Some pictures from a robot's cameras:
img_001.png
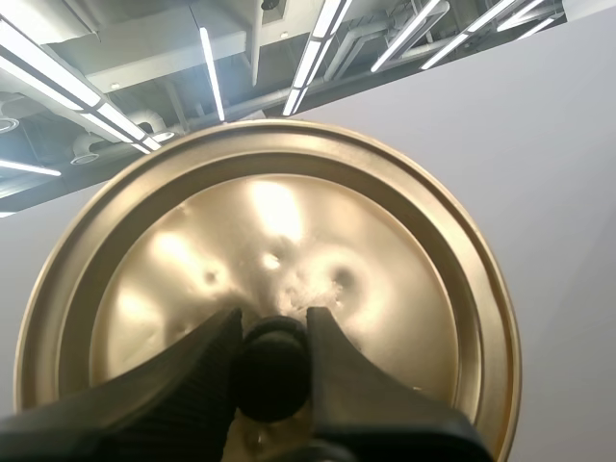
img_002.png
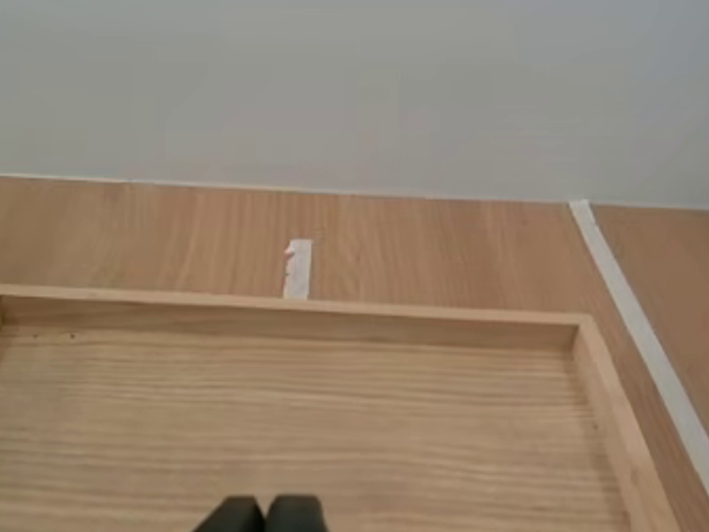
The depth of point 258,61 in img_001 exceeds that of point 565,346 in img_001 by 287.3 cm.
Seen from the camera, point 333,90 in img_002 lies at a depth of 45.7 cm.
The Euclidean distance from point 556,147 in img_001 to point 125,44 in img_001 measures 277.8 cm.
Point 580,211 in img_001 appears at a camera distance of 53.1 cm.
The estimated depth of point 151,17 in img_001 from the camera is 227.7 cm.
